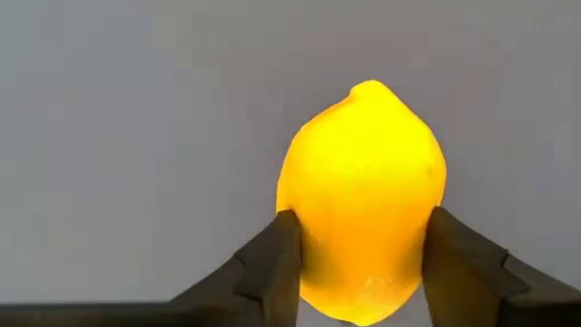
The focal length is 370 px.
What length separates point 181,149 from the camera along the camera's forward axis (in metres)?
0.163

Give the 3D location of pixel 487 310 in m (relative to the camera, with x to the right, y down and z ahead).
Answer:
(0.035, 0.026, 0.062)

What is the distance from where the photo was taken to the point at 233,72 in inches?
6.10

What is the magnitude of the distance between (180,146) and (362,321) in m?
0.104

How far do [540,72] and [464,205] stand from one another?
0.062m

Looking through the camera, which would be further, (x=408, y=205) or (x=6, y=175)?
(x=6, y=175)

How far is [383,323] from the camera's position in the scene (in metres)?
0.165

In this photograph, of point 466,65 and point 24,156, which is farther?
point 24,156

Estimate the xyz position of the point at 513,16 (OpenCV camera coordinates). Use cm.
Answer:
(8.9, -5.8, 13.9)

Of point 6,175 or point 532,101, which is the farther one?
point 6,175

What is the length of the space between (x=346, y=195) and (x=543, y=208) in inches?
4.43

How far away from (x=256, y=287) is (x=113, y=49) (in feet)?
0.449

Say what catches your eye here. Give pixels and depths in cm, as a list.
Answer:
- yellow lemon (365, 204): 8.8 cm

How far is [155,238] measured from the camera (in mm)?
171

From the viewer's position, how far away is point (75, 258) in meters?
0.177

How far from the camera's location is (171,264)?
17.2 cm

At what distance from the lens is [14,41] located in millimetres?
163

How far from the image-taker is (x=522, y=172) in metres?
0.148
